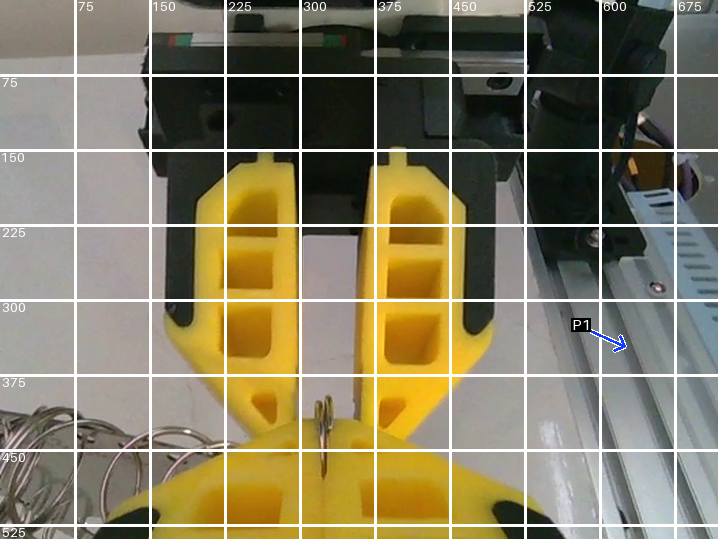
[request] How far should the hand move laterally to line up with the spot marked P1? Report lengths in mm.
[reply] right: 187
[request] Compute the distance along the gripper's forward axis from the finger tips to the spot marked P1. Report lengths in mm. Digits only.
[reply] 203
